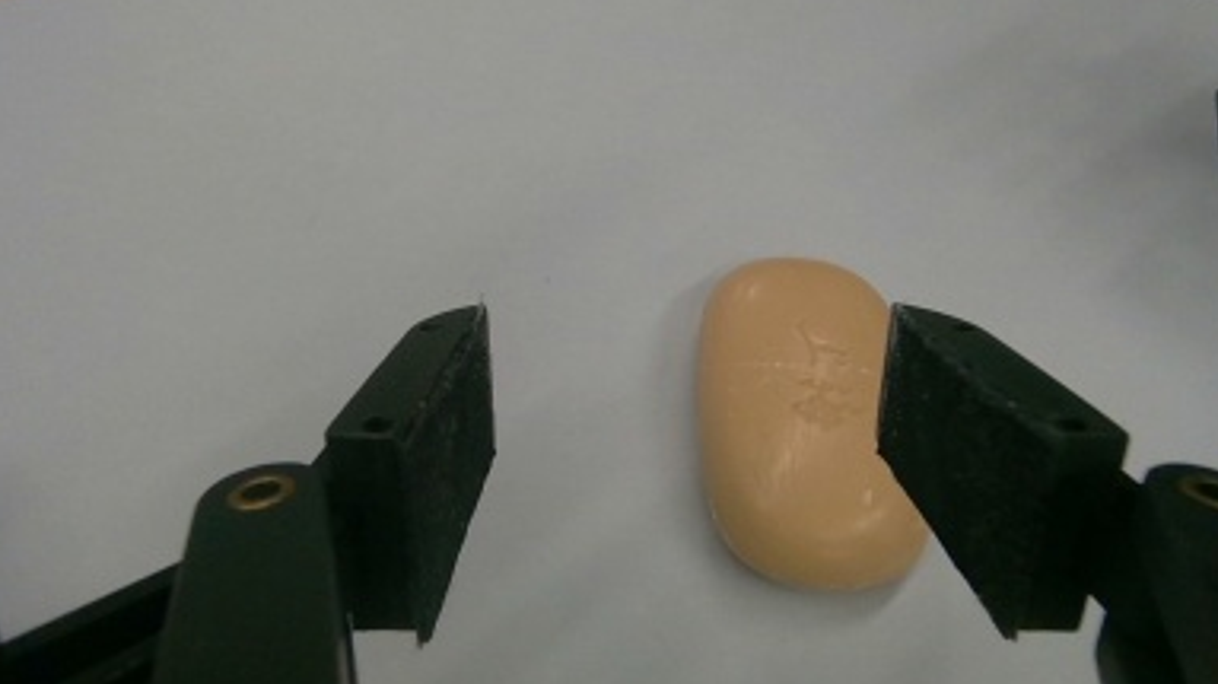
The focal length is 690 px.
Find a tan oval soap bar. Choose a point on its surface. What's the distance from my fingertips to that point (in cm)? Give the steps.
Where the fingertips would meet: pixel (672, 361), depth ≈ 11.4 cm
Tan oval soap bar: pixel (822, 526), depth ≈ 15.2 cm
Forward = object depth − fingertip depth = 15.2 − 11.4 = 3.8 cm
Right of the fingertips ≈ 3.6 cm
Down from the fingertips ≈ 3.9 cm
Total distance = √(forward² + right² + down²) = √(3.8² + 3.6² + 3.9²) = 6.5 cm
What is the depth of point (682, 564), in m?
0.166
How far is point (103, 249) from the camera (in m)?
0.215
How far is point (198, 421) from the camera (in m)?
0.183
